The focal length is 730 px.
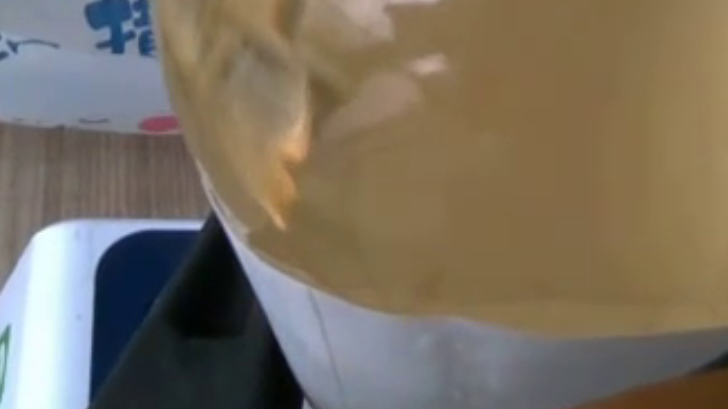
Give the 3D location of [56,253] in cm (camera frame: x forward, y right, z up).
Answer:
(14.8, -5.8, -0.9)

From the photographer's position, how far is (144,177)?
223 millimetres

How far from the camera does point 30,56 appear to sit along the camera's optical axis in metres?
0.199

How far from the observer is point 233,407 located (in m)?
0.077

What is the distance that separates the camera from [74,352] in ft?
0.451

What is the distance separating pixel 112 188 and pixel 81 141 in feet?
0.058

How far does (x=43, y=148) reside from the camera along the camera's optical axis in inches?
8.39

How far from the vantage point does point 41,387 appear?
136mm

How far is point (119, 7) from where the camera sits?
196mm

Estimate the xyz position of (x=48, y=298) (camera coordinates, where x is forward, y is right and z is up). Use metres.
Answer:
(0.144, -0.058, -0.017)

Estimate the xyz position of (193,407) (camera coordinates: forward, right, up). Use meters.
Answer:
(0.077, -0.017, -0.020)

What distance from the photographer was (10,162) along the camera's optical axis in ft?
0.677

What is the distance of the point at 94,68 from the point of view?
209mm
